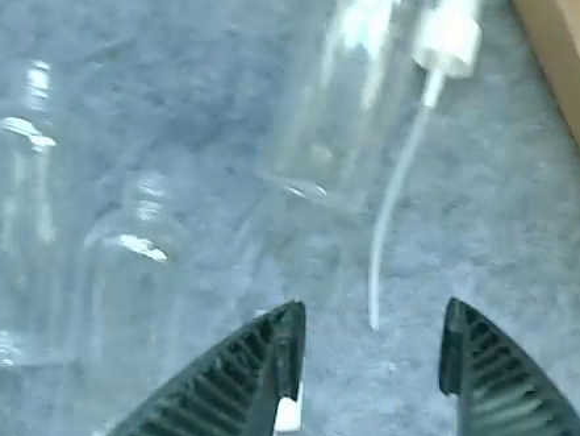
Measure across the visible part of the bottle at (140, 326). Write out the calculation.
True size ≈ 4.2 cm
Edges: (74, 316), (178, 332)
Apparent size = √((178 − 74)² + (332 − 316)²) = 105 px
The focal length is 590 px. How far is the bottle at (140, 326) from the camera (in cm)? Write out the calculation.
Depth = focal length × true size ÷ apparent size = 590 × 4.2 ÷ 105 = 23.6 cm
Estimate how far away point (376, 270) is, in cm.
23.5
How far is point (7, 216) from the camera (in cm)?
24.3
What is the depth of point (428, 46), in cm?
22.3
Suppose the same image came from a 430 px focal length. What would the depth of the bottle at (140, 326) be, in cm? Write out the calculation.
Depth = focal length × true size ÷ apparent size = 430 × 4.2 ÷ 105 = 17.2 cm
